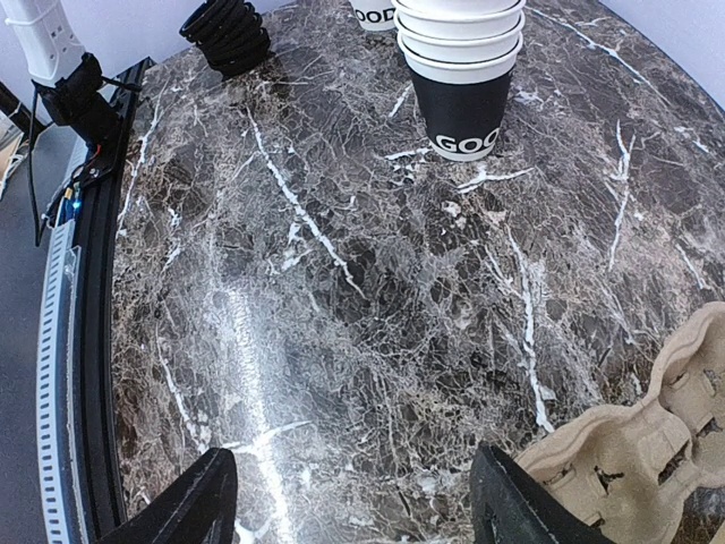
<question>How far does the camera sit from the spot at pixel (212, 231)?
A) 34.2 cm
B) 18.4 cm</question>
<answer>A)</answer>
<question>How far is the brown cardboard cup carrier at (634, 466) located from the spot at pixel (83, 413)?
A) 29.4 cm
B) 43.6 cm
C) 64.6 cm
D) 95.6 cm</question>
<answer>B)</answer>
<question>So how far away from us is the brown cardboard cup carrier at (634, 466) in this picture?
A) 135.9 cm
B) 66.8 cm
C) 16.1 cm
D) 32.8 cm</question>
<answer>C)</answer>
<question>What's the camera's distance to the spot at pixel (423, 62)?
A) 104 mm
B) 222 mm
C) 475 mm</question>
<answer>B)</answer>
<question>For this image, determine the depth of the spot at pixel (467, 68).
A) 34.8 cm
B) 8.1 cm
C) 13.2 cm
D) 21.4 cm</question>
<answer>D)</answer>
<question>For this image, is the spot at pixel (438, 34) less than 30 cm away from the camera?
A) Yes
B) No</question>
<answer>A)</answer>
